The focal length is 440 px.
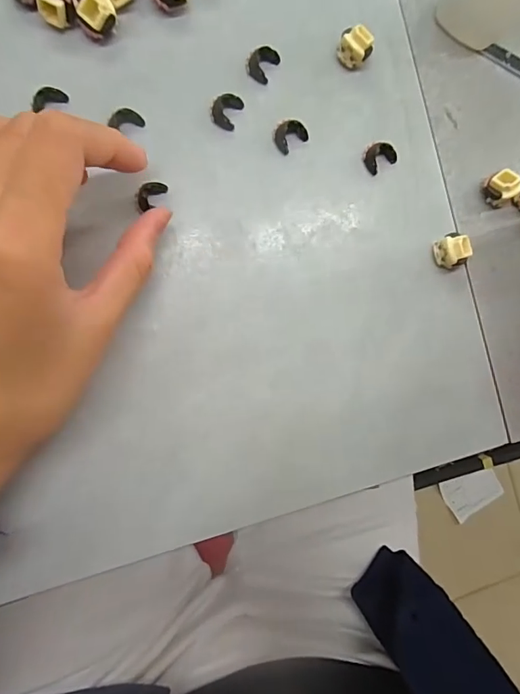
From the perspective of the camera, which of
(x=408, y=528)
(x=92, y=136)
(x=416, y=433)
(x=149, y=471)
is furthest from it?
(x=408, y=528)

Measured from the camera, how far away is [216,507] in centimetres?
20.6

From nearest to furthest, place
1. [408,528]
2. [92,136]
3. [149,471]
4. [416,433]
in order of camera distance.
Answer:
[92,136]
[149,471]
[416,433]
[408,528]

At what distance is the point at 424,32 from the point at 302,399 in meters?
0.20

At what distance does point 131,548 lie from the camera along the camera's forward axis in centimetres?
19.6

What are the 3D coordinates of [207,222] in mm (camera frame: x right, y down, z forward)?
(-25, -59, 207)

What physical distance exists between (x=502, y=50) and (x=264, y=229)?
6.51 inches

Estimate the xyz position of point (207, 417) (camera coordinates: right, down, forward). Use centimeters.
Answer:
(-2.4, 3.2, 20.6)

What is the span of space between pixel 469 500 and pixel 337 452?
3.206ft

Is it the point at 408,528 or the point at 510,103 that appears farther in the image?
the point at 408,528

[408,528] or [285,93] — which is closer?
[285,93]

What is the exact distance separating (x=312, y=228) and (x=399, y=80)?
0.09m

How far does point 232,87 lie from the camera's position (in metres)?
0.21

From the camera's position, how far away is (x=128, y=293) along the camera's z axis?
177 millimetres

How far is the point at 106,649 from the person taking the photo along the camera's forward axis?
313mm

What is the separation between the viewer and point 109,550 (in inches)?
7.58

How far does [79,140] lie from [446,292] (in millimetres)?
182

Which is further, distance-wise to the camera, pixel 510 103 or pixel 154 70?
pixel 510 103

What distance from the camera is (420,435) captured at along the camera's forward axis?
8.76 inches

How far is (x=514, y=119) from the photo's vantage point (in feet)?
0.78

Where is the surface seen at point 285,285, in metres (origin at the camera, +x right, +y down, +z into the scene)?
(0.012, -0.030, 0.214)

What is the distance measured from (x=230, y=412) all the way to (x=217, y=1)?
7.77 inches

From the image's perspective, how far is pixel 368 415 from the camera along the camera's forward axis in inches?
8.62
